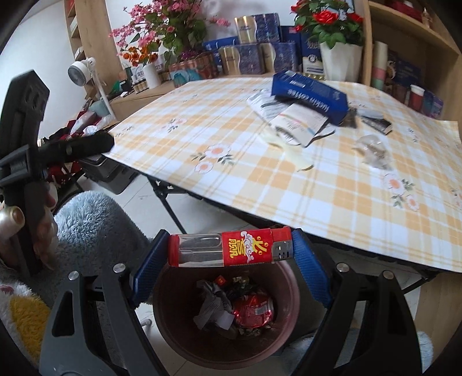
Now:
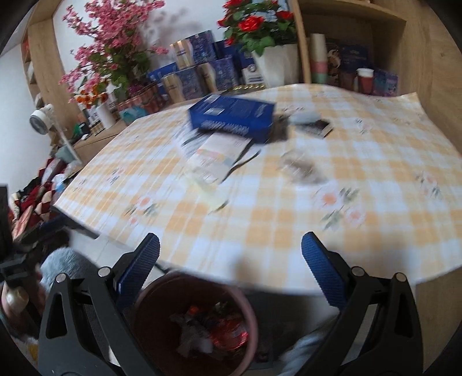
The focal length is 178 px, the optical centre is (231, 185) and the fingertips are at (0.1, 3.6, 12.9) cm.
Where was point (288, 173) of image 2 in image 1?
[366, 154]
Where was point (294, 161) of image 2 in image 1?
[371, 145]
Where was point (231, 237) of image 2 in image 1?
[320, 197]
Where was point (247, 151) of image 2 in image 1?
[324, 127]
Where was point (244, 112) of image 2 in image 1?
[323, 92]
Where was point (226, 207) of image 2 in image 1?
[312, 170]
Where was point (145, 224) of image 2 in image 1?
[220, 172]
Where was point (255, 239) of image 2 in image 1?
[342, 203]
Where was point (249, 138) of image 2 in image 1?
[326, 117]
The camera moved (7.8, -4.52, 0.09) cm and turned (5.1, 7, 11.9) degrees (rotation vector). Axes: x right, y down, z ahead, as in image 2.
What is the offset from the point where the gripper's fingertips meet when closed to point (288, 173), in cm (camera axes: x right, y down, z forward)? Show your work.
Same point in image 1: (366, 154)
Lens distortion: too large to triangulate
Estimated depth ≈ 22.7 cm
Right of the camera ≈ 7.5 cm
Down from the camera ≈ -1.6 cm
From the fingertips = (right, down, depth) − fingertips = (7.5, -1.6, 22.7) − (0.1, 3.6, 12.9) = (7.4, -5.2, 9.8) cm
Between the fingers? no
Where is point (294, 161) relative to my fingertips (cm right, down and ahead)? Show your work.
Same point in image 1: (371, 145)
Lens distortion: too large to triangulate
Estimated depth ≈ 22.2 cm
Right of the camera ≈ 8.2 cm
Down from the camera ≈ -3.1 cm
From the fingertips = (right, down, depth) − fingertips = (8.2, -3.1, 22.2) − (0.1, 3.6, 12.9) = (8.1, -6.7, 9.3) cm
Between the fingers? no
